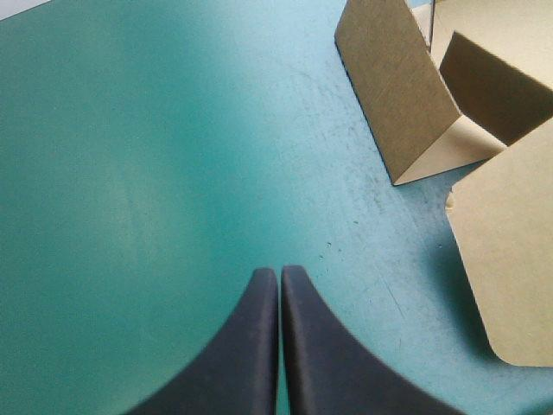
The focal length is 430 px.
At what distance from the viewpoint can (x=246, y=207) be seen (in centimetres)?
40.2

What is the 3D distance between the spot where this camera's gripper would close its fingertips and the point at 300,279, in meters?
0.02

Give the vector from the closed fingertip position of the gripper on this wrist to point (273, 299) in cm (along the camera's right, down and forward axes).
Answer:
(-0.2, -0.6, -2.3)

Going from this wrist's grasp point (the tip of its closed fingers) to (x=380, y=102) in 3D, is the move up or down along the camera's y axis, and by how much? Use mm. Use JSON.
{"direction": "up", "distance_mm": 105}

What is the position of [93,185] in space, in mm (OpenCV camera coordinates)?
(-185, -1, 443)

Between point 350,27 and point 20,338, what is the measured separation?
42.0 centimetres

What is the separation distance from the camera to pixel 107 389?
14.21 inches

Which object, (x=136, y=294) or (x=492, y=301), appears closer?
(x=492, y=301)

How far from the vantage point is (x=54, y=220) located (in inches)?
17.11

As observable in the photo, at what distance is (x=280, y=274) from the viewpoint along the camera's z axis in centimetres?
33.8

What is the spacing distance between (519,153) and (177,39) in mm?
388

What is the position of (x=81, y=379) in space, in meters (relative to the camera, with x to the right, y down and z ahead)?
(-0.163, 0.165, 0.368)

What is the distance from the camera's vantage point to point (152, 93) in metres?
0.48

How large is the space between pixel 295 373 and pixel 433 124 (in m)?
0.26

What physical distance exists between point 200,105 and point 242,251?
0.17m

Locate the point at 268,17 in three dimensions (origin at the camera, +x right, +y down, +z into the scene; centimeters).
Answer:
(-0.5, -19.1, 48.7)

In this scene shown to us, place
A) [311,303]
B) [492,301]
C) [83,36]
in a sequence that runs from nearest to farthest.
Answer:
[311,303] → [492,301] → [83,36]

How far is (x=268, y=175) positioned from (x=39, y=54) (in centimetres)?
34.3

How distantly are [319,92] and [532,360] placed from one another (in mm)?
288

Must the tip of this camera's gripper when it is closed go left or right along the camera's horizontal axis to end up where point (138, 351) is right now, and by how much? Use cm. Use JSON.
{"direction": "left", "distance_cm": 11.6}

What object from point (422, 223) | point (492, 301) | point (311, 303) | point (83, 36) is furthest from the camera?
point (83, 36)

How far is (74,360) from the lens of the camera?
1.231ft

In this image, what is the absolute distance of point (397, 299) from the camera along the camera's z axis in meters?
0.35

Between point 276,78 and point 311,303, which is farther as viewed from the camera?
point 276,78

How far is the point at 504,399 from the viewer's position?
0.31 metres

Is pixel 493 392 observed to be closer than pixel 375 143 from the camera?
Yes

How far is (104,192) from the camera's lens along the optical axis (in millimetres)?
437
